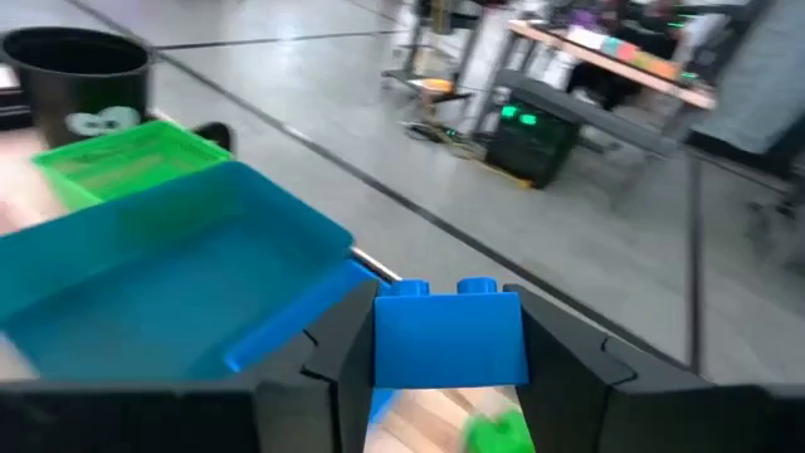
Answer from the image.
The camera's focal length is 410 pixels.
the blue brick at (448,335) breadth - 0.019 m
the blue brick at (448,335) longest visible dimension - 0.032 m
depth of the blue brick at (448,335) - 0.087 m
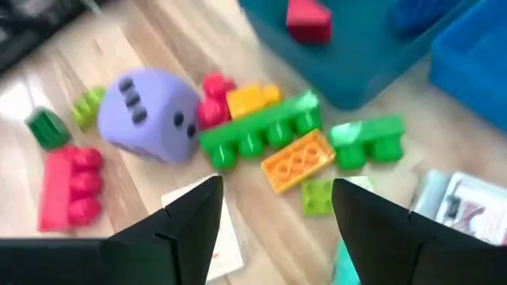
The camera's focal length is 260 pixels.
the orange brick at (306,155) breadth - 0.034 m
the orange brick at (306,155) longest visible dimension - 0.065 m
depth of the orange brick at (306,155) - 0.244 m
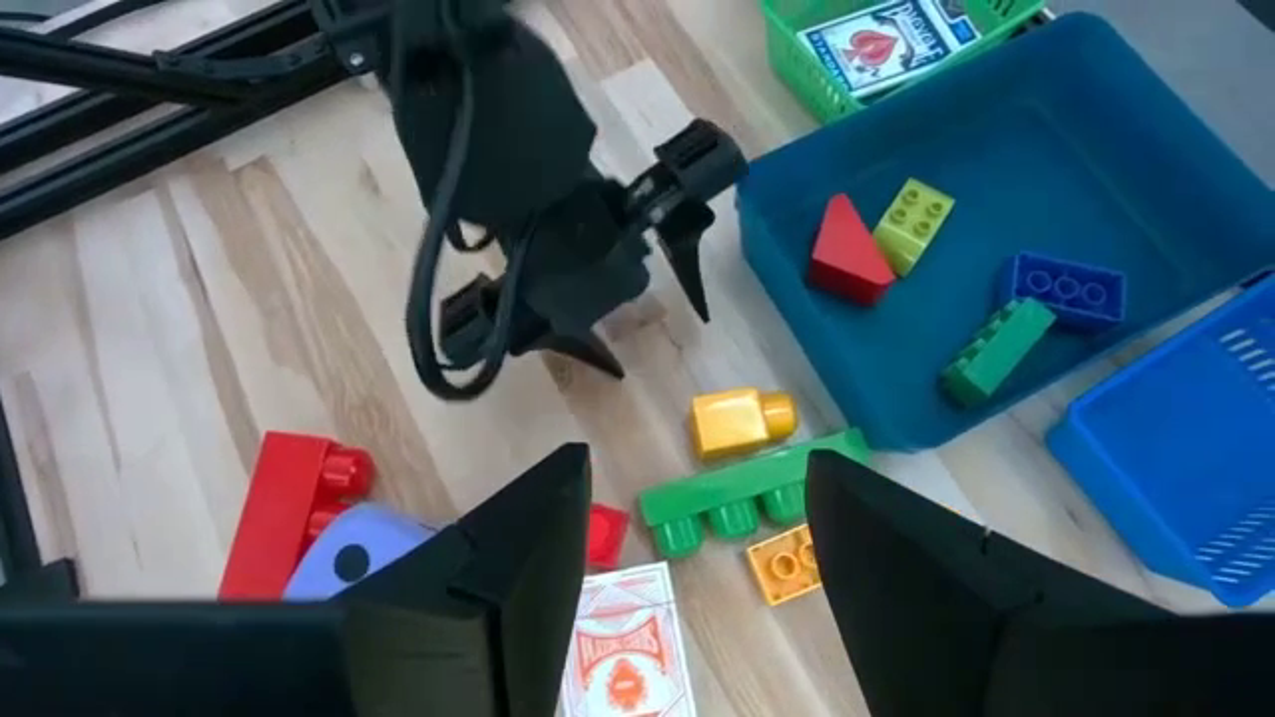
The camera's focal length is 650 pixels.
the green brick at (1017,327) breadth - 0.027 m
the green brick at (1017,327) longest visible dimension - 0.073 m
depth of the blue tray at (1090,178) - 0.428 m
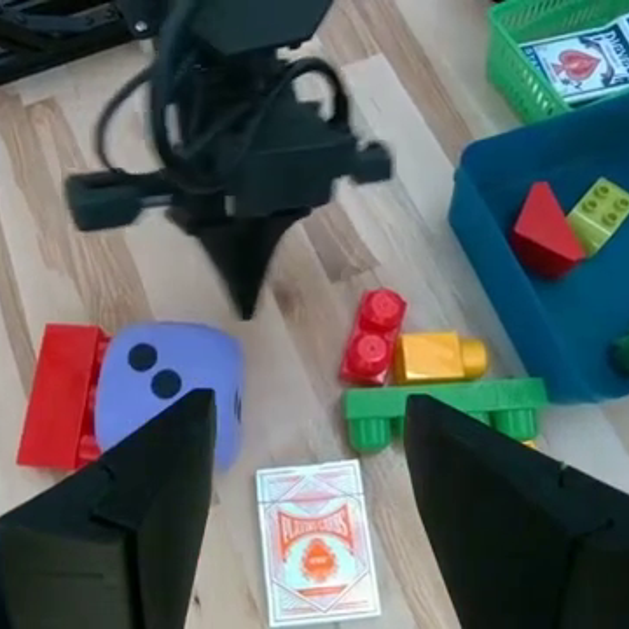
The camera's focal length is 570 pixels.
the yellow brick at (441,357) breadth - 0.032 m
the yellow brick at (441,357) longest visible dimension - 0.060 m
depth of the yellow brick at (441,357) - 0.369 m
